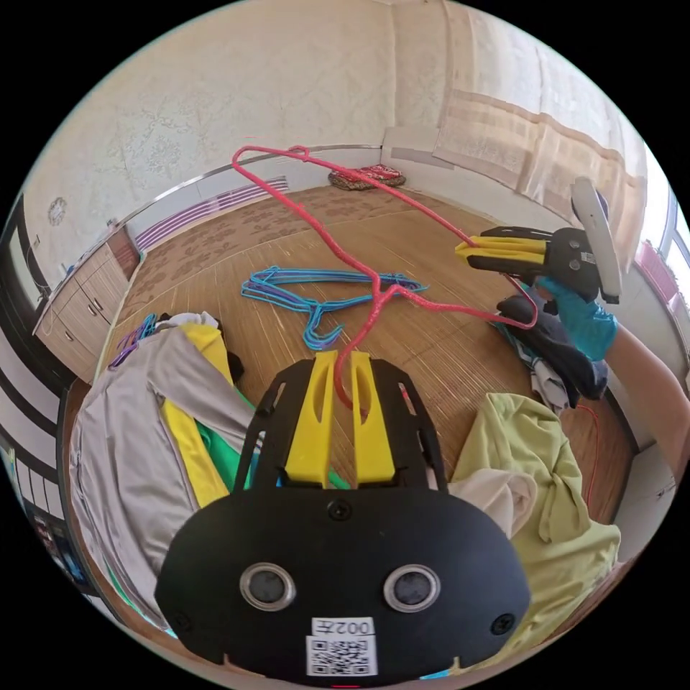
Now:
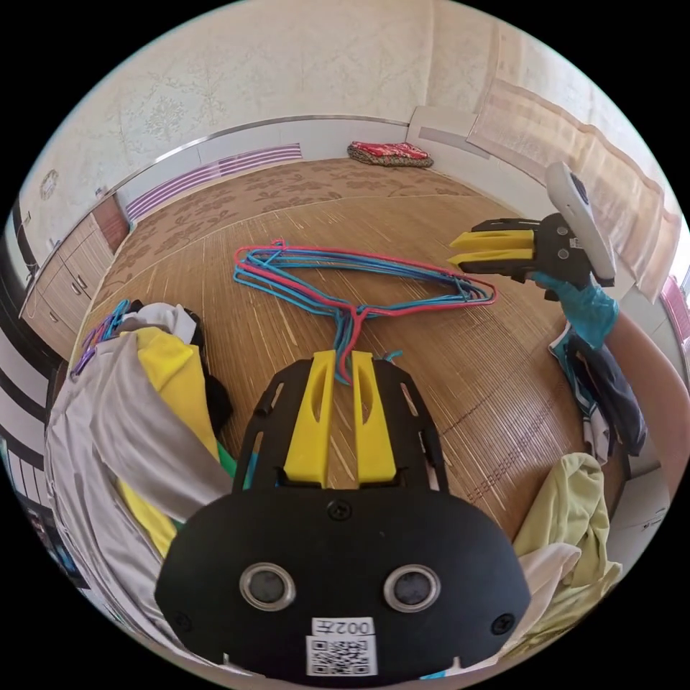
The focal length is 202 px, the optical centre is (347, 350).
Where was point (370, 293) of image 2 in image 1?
[335, 296]
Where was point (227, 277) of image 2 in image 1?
[236, 294]
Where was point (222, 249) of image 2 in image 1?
[230, 274]
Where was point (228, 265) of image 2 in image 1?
[236, 285]
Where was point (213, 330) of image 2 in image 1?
[229, 328]
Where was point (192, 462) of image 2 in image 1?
[219, 387]
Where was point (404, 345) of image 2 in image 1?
[356, 326]
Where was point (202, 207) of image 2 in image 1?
[206, 239]
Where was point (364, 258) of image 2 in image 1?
[330, 273]
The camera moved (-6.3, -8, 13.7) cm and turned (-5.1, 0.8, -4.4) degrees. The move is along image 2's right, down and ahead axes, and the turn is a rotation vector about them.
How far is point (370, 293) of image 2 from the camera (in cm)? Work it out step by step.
In image 1: (335, 296)
Lens distortion: small
Corrected for the turn = (335, 296) rotated by (5.1, -0.8, 4.4) degrees = (337, 275)
Shift in x = 337 - 370 = -33 px
Pixels from centre = 337 - 347 = -10 px
Depth = (focal length × move right - pixels from centre × move ahead) / shift = (202 × (-6.3) - (-10) × 13.7) / (-33) = (-1272.6 - (-137)) / (-33) = -1135.6 / (-33) = 34.4 cm
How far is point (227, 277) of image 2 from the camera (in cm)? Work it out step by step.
In image 1: (236, 294)
Lens distortion: too large to triangulate
Depth ≈ 36.0 cm
